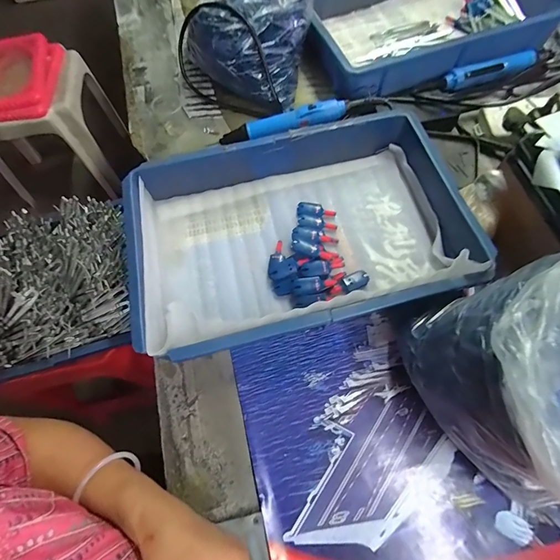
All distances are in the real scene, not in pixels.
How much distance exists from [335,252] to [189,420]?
0.289 meters

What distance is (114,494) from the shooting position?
284 millimetres

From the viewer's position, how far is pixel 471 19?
628mm

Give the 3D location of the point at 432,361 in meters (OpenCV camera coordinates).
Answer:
(0.156, 0.083, 0.337)

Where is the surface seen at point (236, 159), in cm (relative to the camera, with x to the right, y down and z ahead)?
(-6.4, -17.8, 48.6)

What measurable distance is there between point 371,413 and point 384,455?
4.6 centimetres

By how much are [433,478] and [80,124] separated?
1292mm

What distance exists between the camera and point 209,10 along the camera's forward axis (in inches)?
20.00

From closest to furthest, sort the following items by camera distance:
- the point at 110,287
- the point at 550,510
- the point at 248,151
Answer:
the point at 550,510 → the point at 248,151 → the point at 110,287

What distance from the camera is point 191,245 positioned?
0.487m

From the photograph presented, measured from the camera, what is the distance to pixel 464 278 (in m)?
0.375

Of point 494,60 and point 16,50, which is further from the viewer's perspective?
point 16,50

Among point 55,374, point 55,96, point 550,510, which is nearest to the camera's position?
point 550,510

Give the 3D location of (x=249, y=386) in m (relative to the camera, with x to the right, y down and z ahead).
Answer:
(-0.038, 0.133, 0.413)

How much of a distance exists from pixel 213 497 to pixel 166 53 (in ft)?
2.631

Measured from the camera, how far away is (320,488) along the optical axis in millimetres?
367

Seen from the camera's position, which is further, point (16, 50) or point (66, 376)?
point (16, 50)

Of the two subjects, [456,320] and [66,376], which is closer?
[456,320]

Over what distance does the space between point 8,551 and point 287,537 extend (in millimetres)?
250

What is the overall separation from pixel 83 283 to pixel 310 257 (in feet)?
1.256

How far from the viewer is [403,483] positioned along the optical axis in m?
0.367

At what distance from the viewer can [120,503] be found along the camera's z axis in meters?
0.276

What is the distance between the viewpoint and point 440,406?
1.075 feet
